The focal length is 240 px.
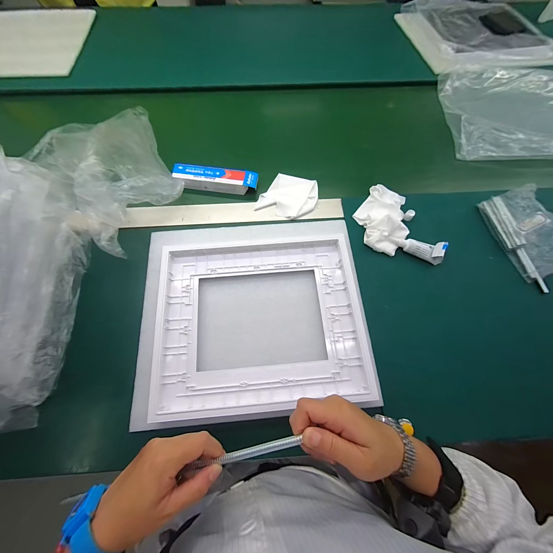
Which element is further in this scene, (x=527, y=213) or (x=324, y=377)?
(x=527, y=213)

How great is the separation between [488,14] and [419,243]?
888 mm

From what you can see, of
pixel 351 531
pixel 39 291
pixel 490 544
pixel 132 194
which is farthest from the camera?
pixel 132 194

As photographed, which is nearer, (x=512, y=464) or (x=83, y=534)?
(x=83, y=534)

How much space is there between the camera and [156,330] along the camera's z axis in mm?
375

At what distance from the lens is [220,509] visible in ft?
0.955

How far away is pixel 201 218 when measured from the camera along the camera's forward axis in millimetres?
486

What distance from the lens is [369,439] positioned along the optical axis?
224mm

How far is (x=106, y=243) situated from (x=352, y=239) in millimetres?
444

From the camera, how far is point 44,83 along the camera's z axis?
0.649m

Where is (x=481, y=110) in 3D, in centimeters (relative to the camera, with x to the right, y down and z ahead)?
(57.2, -46.3, 67.3)

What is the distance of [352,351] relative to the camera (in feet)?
1.251

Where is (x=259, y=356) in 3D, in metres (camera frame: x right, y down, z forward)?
(-0.026, 0.128, 0.386)

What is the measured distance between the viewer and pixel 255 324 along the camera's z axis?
406 millimetres

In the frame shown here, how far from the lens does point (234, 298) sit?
0.421 metres

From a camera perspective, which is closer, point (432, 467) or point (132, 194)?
point (432, 467)

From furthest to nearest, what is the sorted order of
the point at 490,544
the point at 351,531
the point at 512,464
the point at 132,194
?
the point at 512,464 → the point at 132,194 → the point at 490,544 → the point at 351,531

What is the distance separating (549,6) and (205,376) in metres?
1.481

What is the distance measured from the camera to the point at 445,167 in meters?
0.566

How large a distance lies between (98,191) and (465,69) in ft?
3.103

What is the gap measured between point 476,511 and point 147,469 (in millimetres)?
332

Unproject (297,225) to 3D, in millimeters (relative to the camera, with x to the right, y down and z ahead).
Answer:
(42, -98, 470)

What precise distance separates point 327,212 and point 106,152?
0.425 m
